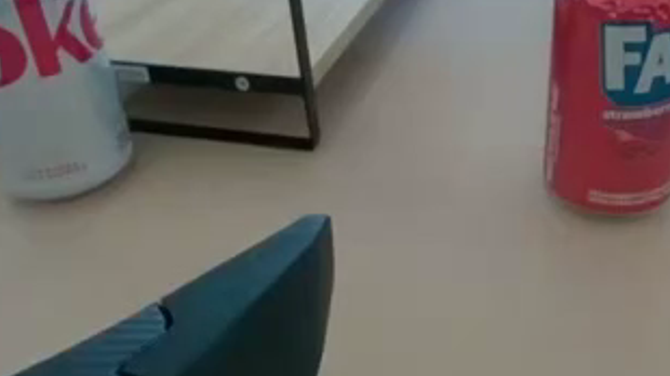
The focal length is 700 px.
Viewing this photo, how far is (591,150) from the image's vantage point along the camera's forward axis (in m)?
0.300

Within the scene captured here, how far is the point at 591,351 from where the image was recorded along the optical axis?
26.1 centimetres

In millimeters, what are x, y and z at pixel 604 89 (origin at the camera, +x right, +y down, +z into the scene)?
(113, -41, 280)

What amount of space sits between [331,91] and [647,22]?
22.8 centimetres

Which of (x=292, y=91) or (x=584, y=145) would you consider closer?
(x=584, y=145)

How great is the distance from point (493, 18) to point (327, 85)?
153mm

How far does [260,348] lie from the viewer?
82mm

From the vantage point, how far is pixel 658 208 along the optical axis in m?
0.322

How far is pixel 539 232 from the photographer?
1.044 ft

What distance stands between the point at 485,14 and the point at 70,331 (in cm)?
36.7

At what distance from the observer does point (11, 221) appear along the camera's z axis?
1.212ft

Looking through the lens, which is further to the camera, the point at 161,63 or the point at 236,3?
the point at 236,3

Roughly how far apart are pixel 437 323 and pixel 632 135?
116mm

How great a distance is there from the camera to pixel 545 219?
1.066ft

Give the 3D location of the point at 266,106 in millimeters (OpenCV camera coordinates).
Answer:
(-37, -47, 410)

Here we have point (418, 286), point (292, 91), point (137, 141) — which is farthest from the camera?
point (137, 141)

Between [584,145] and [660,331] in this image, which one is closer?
[660,331]

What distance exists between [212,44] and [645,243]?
253 millimetres

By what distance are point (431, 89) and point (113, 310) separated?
226 millimetres

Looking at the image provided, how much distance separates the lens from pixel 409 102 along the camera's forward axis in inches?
16.85

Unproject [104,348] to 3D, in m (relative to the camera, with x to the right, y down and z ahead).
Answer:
(-0.021, 0.015, 0.071)

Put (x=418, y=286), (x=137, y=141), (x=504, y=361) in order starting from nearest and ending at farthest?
(x=504, y=361), (x=418, y=286), (x=137, y=141)

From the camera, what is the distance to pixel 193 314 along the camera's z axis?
77mm
